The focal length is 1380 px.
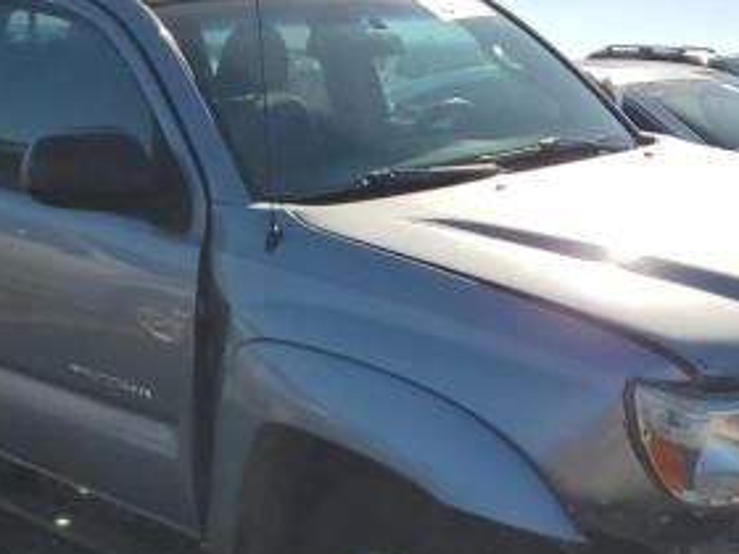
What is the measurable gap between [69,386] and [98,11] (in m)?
0.98

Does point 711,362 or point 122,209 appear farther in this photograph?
point 122,209

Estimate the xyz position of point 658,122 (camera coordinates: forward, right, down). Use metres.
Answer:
(7.27, 1.51, -0.81)

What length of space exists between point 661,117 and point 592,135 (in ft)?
11.3

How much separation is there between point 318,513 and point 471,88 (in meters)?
1.42

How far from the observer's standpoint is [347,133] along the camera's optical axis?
11.6 ft

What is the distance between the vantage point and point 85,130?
3.28 metres

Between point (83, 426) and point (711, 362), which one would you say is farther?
point (83, 426)

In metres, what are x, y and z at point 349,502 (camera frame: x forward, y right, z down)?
(3.03, -0.04, 0.50)

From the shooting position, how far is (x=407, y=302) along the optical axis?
9.22 feet

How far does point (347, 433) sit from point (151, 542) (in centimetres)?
125

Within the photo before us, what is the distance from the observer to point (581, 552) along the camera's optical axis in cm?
257

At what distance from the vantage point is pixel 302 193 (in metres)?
3.27

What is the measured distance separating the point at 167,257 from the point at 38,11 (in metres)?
0.99

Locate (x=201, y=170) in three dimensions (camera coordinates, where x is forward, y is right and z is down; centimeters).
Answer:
(328, -40, -25)

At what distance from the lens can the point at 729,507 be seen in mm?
2510

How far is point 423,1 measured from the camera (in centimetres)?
426

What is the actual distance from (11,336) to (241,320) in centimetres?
97

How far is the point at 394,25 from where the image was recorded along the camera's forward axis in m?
4.02

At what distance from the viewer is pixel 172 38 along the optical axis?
3.49 meters
